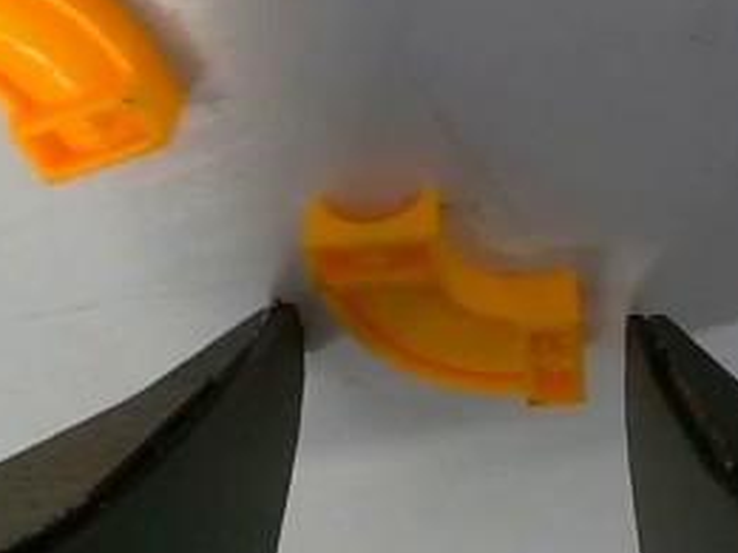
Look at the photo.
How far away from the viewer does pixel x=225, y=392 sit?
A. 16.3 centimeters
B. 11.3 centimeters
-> B.
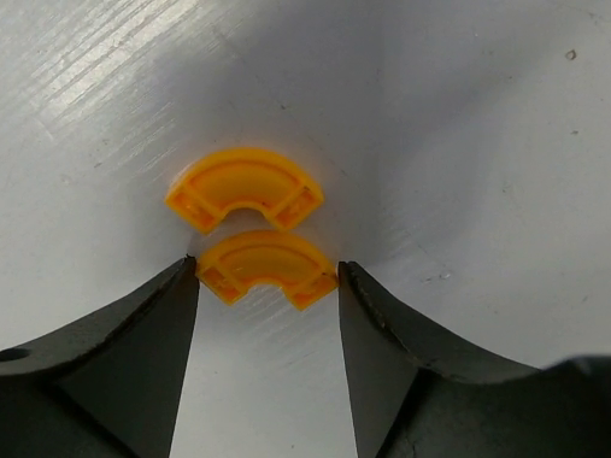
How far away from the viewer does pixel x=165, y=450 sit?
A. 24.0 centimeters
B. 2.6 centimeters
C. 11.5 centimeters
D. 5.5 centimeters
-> C.
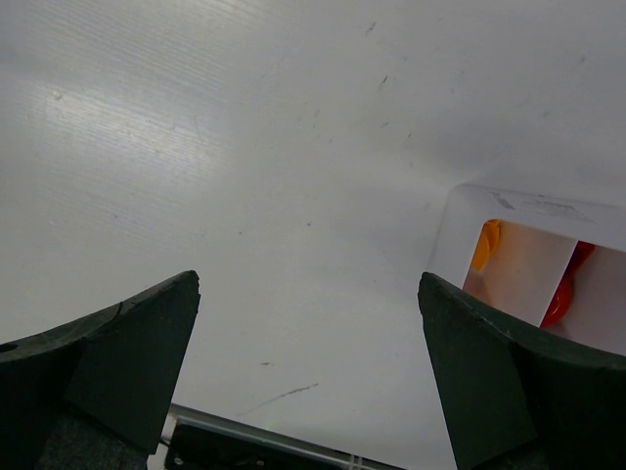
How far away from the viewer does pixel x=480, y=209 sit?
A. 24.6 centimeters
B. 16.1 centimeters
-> A.
